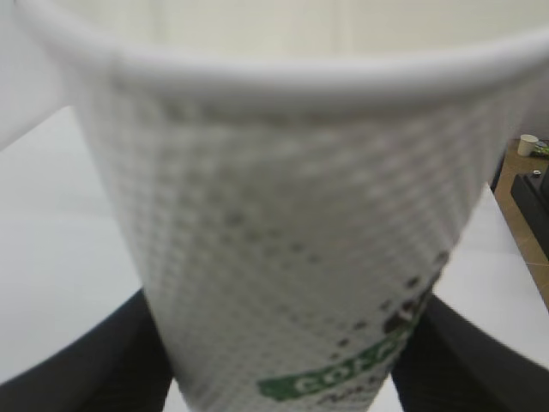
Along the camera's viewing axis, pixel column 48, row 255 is 14.9 inches out.
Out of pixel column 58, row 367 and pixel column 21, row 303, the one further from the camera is pixel column 21, row 303.
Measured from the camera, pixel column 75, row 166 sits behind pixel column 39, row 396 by 17.4 inches.
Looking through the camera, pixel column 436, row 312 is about 3.7 inches away.
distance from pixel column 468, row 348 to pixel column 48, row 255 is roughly 15.1 inches
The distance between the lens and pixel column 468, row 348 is 3.1 inches.
